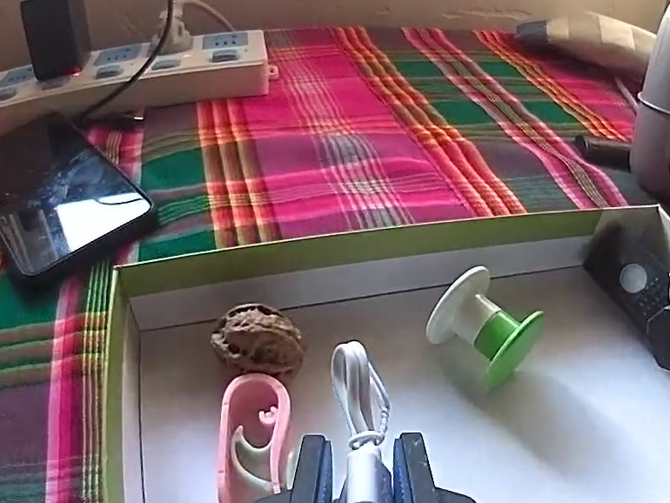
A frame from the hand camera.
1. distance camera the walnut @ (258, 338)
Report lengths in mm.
About 170 mm from the camera.
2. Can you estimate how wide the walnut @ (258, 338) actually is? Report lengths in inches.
About 1.2 in.
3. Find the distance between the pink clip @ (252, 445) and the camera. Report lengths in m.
About 0.161 m.
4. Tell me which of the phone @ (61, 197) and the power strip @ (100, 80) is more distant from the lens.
The power strip is further.
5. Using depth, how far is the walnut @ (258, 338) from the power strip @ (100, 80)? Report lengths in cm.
Roughly 26.0 cm in a straight line.
